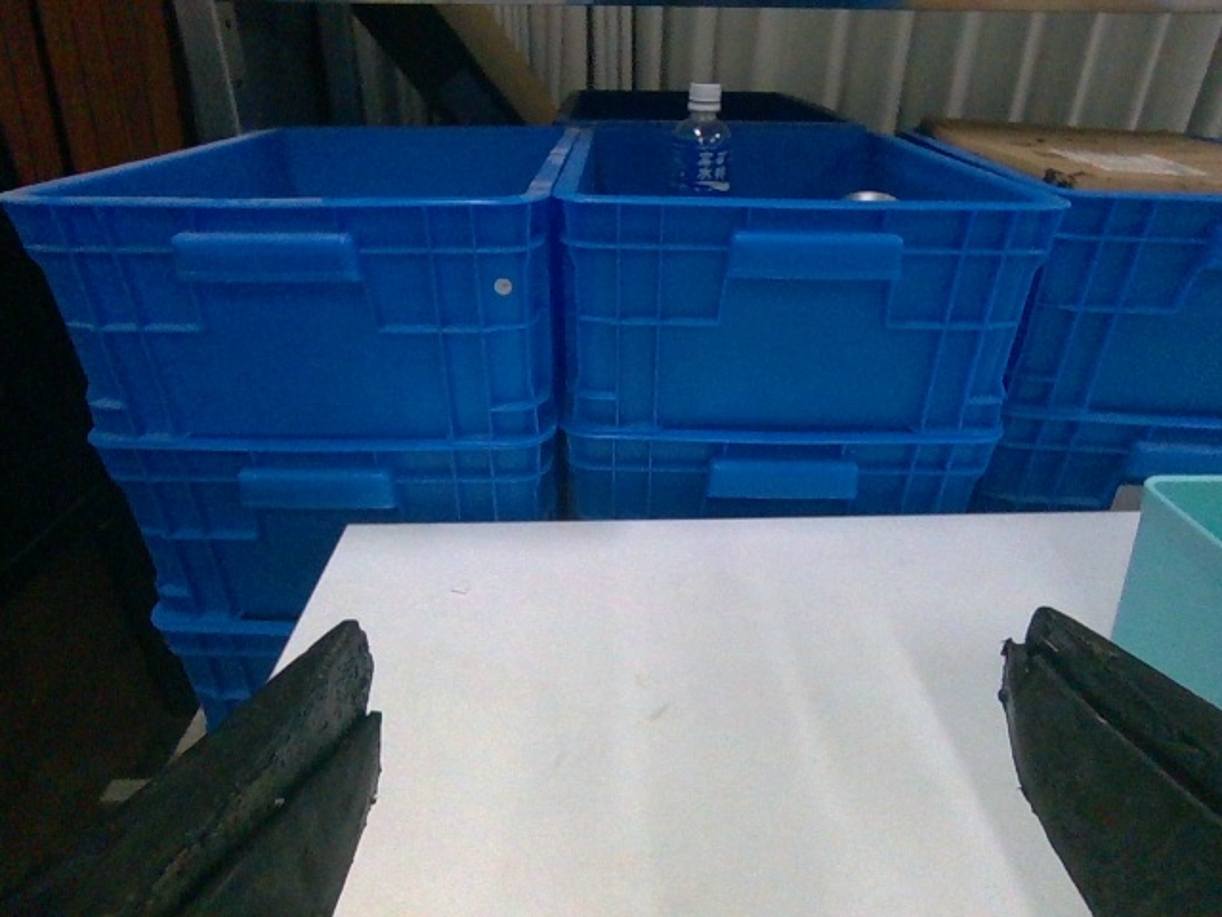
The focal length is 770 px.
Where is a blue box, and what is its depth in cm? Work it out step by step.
Position in the image: (302, 281)
Edge pixels: (50, 283), (548, 283)
Apparent size = 548 - 50 = 498 px
Actual size: about 30.1 cm
Depth = focal length * actual size / apparent size = 770 * 30.1 / 498 = 46.5 cm
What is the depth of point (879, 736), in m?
0.376
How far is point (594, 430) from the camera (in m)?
0.540
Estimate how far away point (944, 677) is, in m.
0.413
